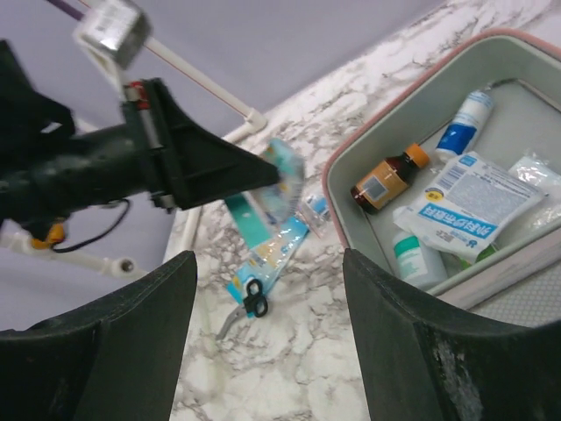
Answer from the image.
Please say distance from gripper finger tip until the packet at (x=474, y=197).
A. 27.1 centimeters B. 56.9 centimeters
A

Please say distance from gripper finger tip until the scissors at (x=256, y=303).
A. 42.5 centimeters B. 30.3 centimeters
A

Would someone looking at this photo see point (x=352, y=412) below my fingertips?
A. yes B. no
A

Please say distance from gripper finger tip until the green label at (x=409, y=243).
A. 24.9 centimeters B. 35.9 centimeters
A

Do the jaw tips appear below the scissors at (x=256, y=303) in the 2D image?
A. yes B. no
B

